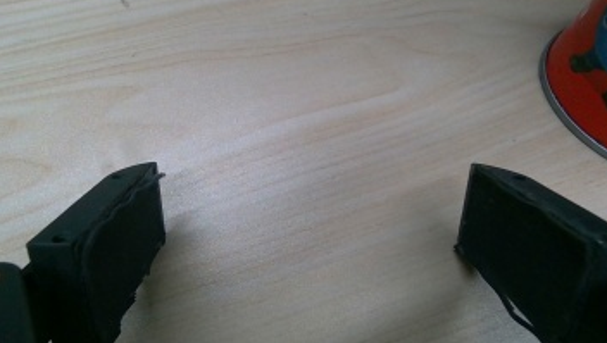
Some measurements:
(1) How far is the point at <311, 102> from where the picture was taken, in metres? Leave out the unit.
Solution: 0.126
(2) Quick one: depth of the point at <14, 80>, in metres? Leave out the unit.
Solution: 0.122
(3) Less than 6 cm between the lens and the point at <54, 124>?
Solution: No
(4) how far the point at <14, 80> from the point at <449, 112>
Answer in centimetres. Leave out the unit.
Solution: 14.9
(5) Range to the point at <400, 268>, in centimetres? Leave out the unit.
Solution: 10.2
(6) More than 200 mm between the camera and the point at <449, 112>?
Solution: No
